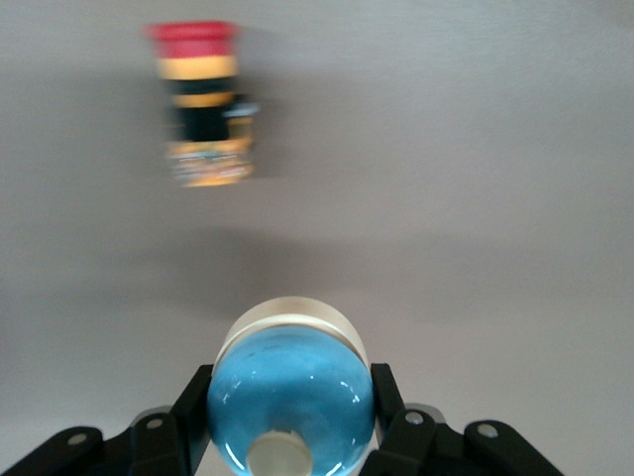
### Camera distance of the point at x=191, y=352? Round it.
approx. 28cm

### Camera distance of the point at x=284, y=442? Round it.
approx. 11cm

### Camera distance of the point at x=35, y=325? Round it.
approx. 27cm

### Camera distance of the point at x=374, y=23? Round it.
approx. 19cm

### Camera distance of the point at x=602, y=293? Round it.
approx. 25cm

### Camera distance of the point at x=158, y=64? Round it.
approx. 20cm

